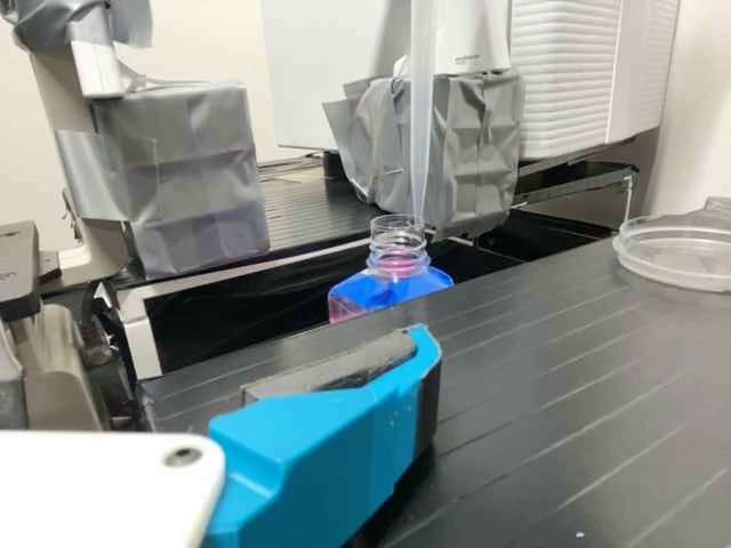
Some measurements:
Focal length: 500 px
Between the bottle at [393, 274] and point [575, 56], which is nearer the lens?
The bottle at [393, 274].

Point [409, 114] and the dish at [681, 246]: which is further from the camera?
Point [409, 114].

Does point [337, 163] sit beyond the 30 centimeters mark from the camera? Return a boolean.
True

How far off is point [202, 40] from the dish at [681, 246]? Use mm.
980 millimeters.

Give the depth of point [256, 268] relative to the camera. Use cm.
36.4 centimeters.

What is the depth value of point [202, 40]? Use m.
1.012 meters.

